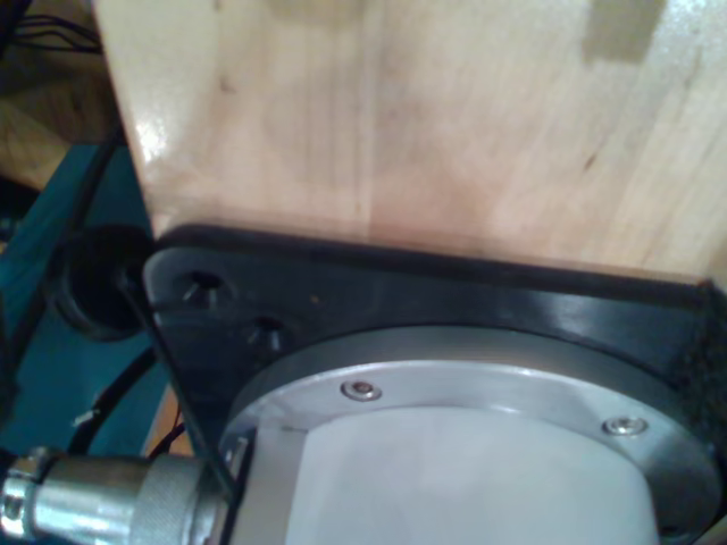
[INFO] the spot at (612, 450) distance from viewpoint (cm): 14.6
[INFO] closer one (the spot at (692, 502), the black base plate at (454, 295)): black base plate at (454, 295)
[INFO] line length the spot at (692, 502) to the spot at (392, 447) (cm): 7.8
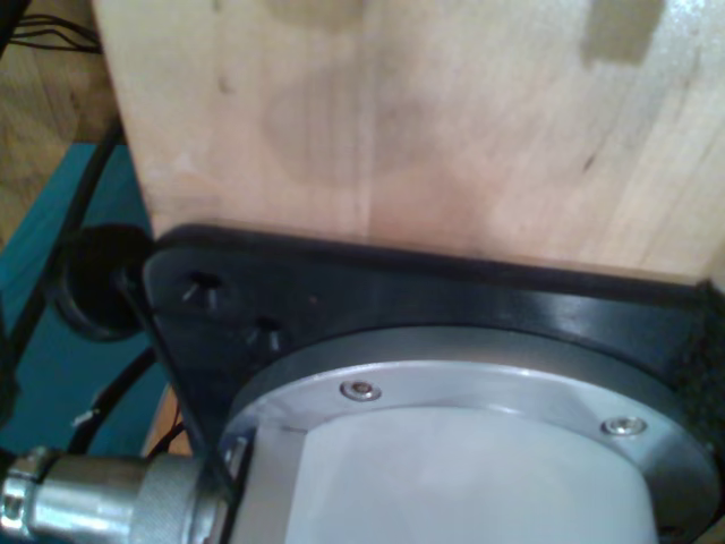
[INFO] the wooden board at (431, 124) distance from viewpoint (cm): 11.0
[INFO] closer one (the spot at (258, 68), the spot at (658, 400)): spot at (258, 68)
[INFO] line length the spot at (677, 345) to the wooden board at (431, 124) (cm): 6.5
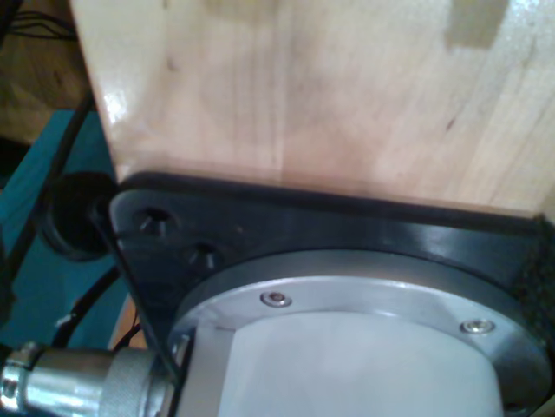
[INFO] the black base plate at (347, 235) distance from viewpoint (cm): 13.2
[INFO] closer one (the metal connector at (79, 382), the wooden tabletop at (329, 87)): wooden tabletop
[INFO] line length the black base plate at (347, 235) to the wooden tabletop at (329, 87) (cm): 4.0
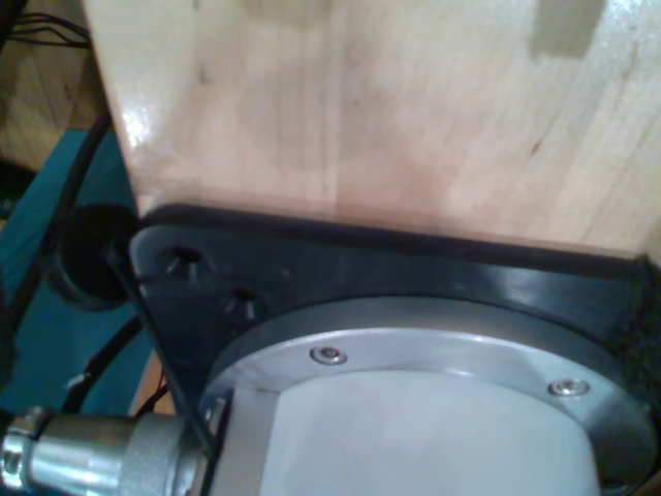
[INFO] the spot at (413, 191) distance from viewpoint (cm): 12.2
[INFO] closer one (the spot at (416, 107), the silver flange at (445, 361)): spot at (416, 107)
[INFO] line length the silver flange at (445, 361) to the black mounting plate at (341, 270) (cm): 3.1
